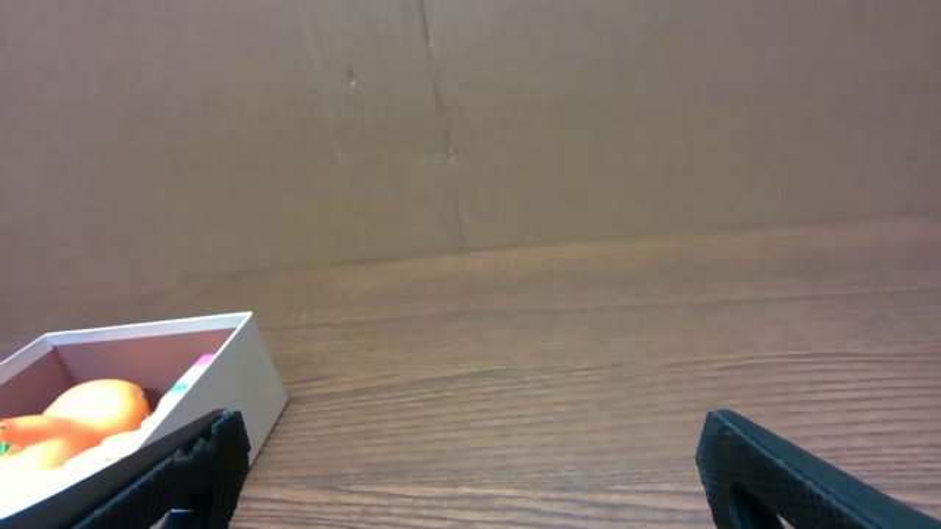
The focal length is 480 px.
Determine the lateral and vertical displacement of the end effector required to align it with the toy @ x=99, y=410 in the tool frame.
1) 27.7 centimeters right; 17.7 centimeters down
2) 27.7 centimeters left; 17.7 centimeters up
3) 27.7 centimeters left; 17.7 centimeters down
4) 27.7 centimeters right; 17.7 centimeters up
3
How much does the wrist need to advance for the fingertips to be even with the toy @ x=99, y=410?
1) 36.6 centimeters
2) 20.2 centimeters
2
